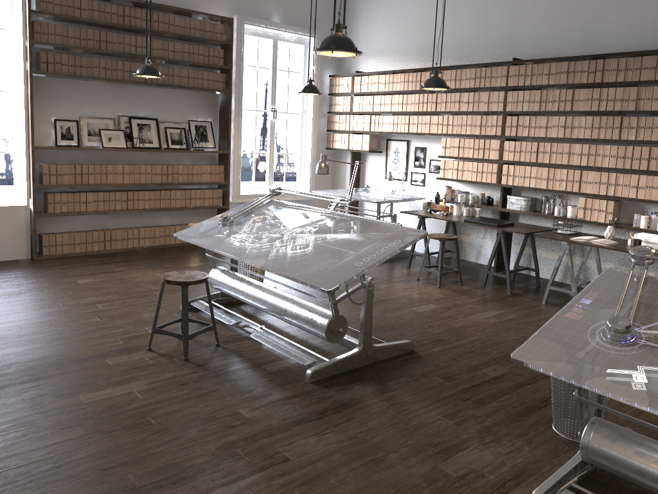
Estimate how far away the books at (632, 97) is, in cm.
542.9
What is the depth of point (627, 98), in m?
5.449
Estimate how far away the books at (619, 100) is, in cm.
552.8
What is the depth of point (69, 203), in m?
6.614
